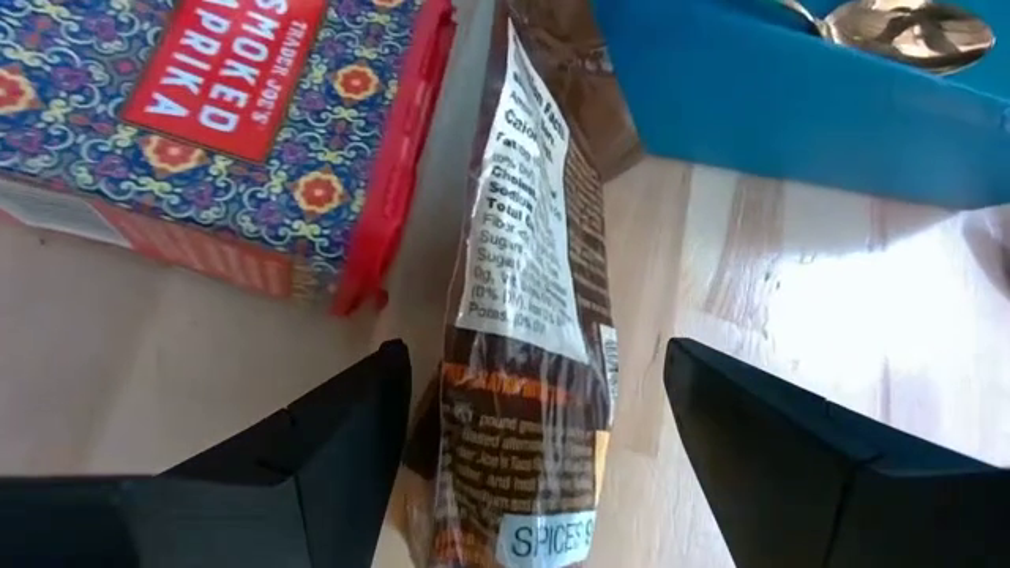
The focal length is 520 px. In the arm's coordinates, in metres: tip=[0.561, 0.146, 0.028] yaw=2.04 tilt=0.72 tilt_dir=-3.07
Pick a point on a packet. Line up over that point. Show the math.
Packet: pixel (529, 316)
Going straight down, the gripper lands at: (551, 369)
Error right in the image ≈ -0.011 m
Error up in the image ≈ 0.007 m
Image right, in the arm's axes = (cos(yaw), sin(yaw)) = (cos(2.04), sin(2.04)) = (-0.452, 0.892)
Image up, in the arm's axes = (-sin(yaw), cos(yaw)) = (-0.892, -0.452)
Move = error right × image right + error up × image up = -0.011 × (-0.452, 0.892) + 0.007 × (-0.892, -0.452) = (-0.001, -0.013) m
Target = tip + move = (0.561, 0.146) + (-0.001, -0.013) = (0.560, 0.133) m
Distance to move = √((-0.001)² + (-0.013)²) = 0.013 m
Lined up already (within 0.02 m)? 0.013 < 0.02, so yes
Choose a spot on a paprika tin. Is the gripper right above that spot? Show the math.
Paprika tin: pixel (207, 128)
Going straight down, the gripper lands at: (551, 369)
Error right in the image ≈ -0.066 m
Error up in the image ≈ 0.033 m
Image right, in the arm's axes = (cos(yaw), sin(yaw)) = (cos(2.04), sin(2.04)) = (-0.452, 0.892)
Image up, in the arm's axes = (-sin(yaw), cos(yaw)) = (-0.892, -0.452)
Move = error right × image right + error up × image up = -0.066 × (-0.452, 0.892) + 0.033 × (-0.892, -0.452) = (0.000, -0.074) m
Target = tip + move = (0.561, 0.146) + (0.000, -0.074) = (0.561, 0.072) m
Distance to move = √(0.000² + (-0.074)²) = 0.074 m
Lined up (within 0.02 m)? 0.074 ≥ 0.02, so no
